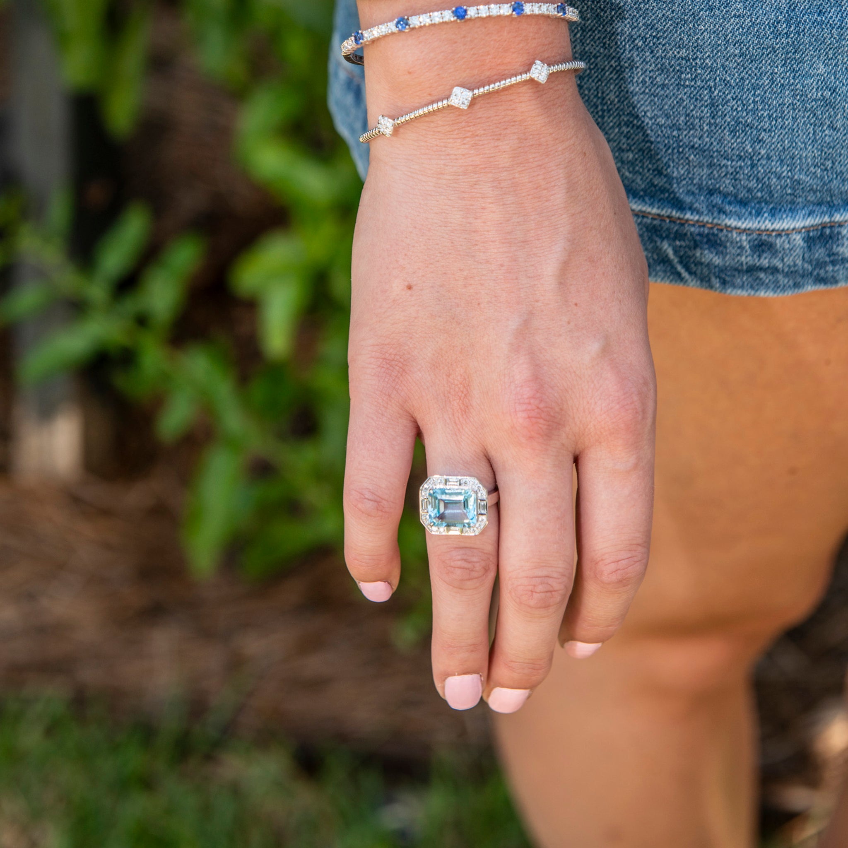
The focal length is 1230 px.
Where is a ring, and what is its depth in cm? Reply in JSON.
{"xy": [455, 505], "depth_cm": 29.1}
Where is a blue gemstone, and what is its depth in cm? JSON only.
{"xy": [453, 507], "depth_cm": 29.1}
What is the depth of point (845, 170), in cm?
31.4
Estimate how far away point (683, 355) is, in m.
0.363
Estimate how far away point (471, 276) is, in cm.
29.1
